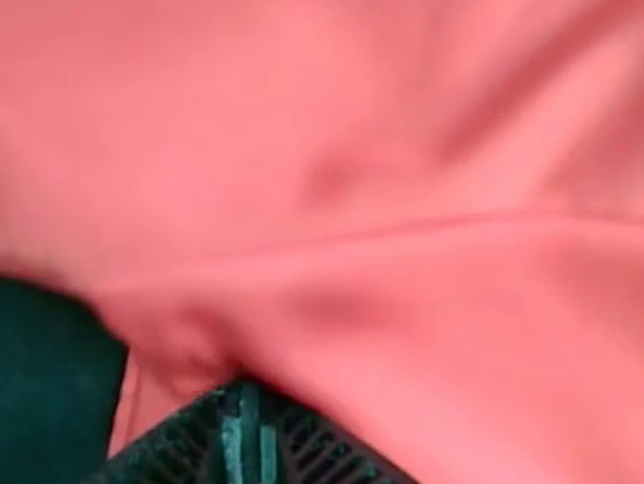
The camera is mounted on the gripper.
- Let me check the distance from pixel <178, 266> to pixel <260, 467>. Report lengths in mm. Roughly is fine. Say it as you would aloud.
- Thirty-eight millimetres
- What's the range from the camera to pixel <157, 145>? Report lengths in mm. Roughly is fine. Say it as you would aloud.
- One hundred twenty-four millimetres
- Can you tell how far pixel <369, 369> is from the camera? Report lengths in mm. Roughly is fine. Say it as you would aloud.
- One hundred twenty-seven millimetres
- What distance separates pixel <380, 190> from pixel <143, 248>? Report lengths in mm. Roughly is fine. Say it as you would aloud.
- Forty-three millimetres
